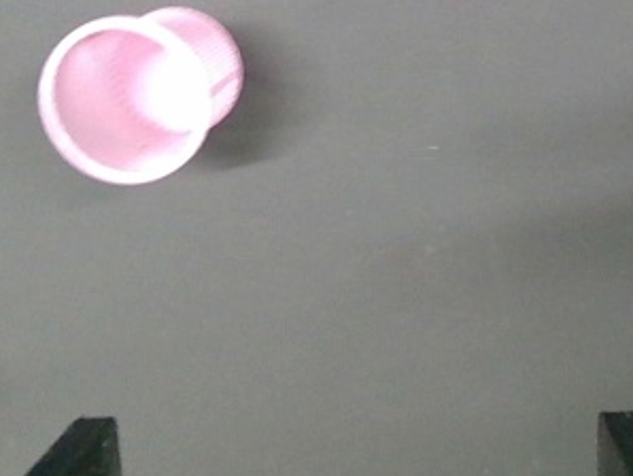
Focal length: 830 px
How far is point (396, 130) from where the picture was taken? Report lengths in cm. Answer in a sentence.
In this image, the depth of point (396, 130) is roughly 53.6 centimeters.

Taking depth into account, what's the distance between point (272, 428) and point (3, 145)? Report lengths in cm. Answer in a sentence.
The estimated distance from point (3, 145) to point (272, 428) is 27.4 centimeters.

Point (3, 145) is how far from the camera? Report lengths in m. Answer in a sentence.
The estimated depth of point (3, 145) from the camera is 0.574 meters.

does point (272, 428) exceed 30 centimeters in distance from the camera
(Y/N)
Y

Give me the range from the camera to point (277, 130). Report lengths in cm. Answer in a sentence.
In camera coordinates, point (277, 130) has a depth of 54.6 centimeters.

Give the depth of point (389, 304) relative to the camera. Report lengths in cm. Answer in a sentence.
The distance between the lens and point (389, 304) is 58.1 centimeters.

